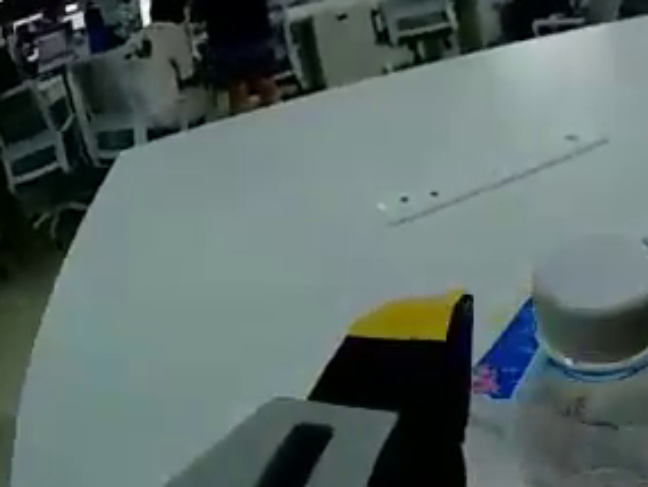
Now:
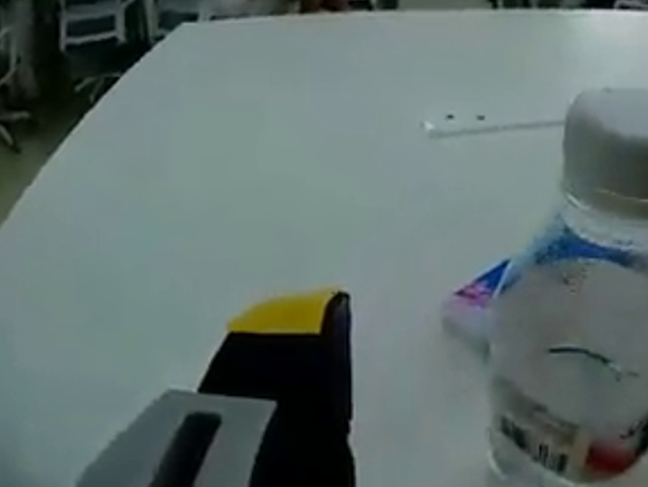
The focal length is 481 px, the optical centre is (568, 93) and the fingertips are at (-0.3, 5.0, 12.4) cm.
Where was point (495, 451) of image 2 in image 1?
out of view
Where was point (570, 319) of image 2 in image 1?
[579, 436]
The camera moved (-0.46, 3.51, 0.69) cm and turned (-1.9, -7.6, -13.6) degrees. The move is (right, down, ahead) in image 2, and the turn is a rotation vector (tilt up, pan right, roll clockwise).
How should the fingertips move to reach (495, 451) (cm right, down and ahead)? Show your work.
Same point in image 1: out of view, so can't triangulate
Depth ≈ 13.1 cm
Right of the camera ≈ -2.6 cm
Down from the camera ≈ 12.4 cm
Offset = (right, down, depth) − fingertips = (-2.6, 12.4, 13.1) − (-0.3, 5.0, 12.4) = (-2.3, 7.4, 0.7) cm
Between the fingers? no
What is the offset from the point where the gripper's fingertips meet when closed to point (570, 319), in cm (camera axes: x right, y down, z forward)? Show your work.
Same point in image 1: (579, 436)
Lens distortion: too large to triangulate
Depth ≈ 9.7 cm
Right of the camera ≈ 0.0 cm
Down from the camera ≈ 5.0 cm
Offset = (right, down, depth) − fingertips = (0.0, 5.0, 9.7) − (-0.3, 5.0, 12.4) = (0.3, 0.0, -2.7) cm
Between the fingers? maybe
